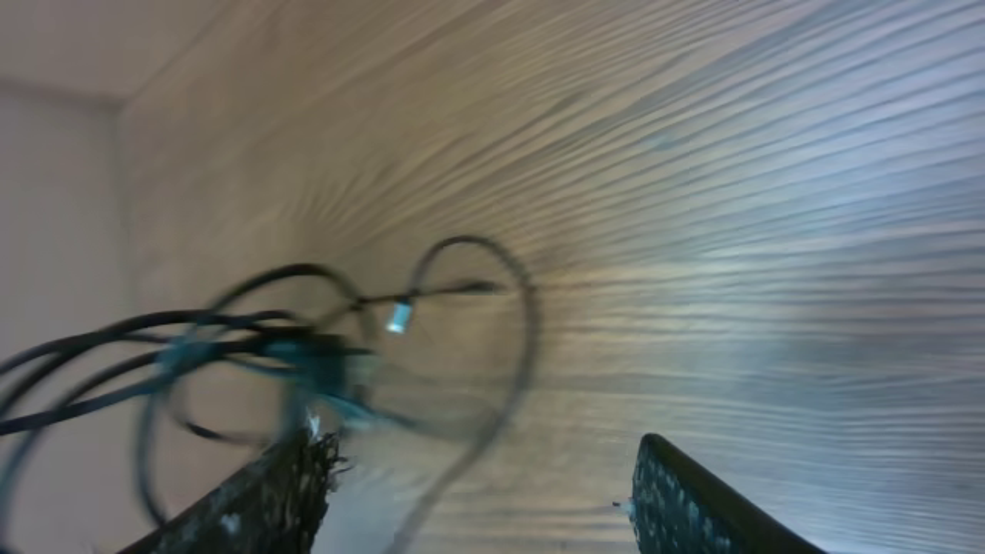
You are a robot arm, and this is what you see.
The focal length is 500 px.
sideways move needed to align with the small connector at pixel <402, 310>?
80 mm to the left
What distance along the pointing axis separates the jaws from the small connector at pixel <402, 310>?
325 mm
